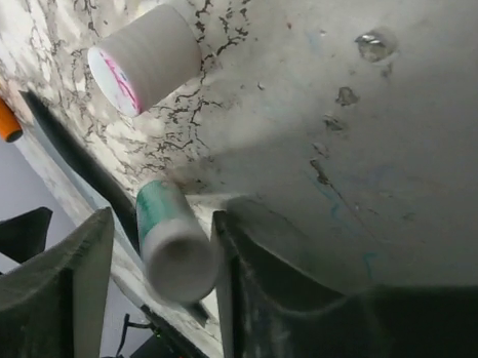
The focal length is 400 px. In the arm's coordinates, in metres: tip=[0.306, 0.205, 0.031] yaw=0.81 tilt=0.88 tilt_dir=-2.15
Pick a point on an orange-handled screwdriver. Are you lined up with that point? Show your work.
Orange-handled screwdriver: at (3, 120)
Spot straight below the gripper: (175, 211)
Offset right in the image ≈ -0.296 m
Offset up in the image ≈ -0.214 m (measured in the arm's xy plane; from this camera angle, the point appears above the landing spot)
Image right, in the arm's axes = (cos(yaw), sin(yaw)) = (cos(0.81), sin(0.81)) = (0.689, 0.724)
Image up, in the arm's axes = (-sin(yaw), cos(yaw)) = (-0.724, 0.689)
Move = offset right × image right + offset up × image up = -0.296 × (0.689, 0.724) + (-0.214) × (-0.724, 0.689) = (-0.049, -0.362) m
Target = tip + move = (0.306, 0.205) + (-0.049, -0.362) = (0.257, -0.157) m
Length of the move = √((-0.049)² + (-0.362)²) = 0.365 m
Lined up (within 0.02 m)? 0.365 ≥ 0.02, so no
